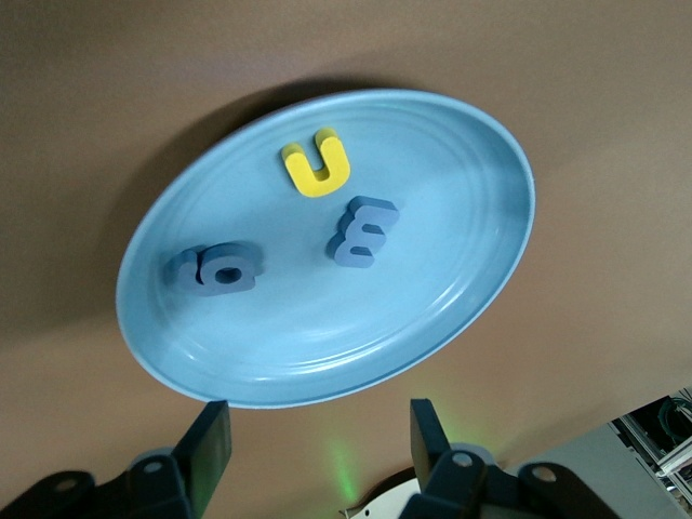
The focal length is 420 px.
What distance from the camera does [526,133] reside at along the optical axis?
0.199 meters

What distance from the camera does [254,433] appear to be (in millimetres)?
319

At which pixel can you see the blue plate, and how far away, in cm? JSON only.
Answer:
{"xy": [443, 282], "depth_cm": 24.4}

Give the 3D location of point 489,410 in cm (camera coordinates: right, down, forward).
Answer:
(15.6, 16.6, 46.3)

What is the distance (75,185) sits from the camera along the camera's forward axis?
147 mm

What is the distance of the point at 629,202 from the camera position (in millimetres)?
268

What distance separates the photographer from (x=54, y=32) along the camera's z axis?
4.58 inches

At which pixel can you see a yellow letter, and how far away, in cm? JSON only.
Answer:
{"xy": [317, 186], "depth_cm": 16.7}

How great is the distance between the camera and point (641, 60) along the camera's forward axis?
191 mm

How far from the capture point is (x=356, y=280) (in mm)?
226

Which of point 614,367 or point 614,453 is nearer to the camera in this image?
point 614,367

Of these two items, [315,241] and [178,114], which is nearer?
[178,114]

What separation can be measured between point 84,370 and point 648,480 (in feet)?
4.712

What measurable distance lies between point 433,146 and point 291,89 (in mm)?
65

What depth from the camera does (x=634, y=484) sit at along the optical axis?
1.129 metres

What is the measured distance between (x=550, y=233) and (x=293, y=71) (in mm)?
194

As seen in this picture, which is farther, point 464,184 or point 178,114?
point 464,184

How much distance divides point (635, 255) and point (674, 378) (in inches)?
18.83

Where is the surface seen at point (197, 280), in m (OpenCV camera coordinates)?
(-0.066, 0.008, 0.182)
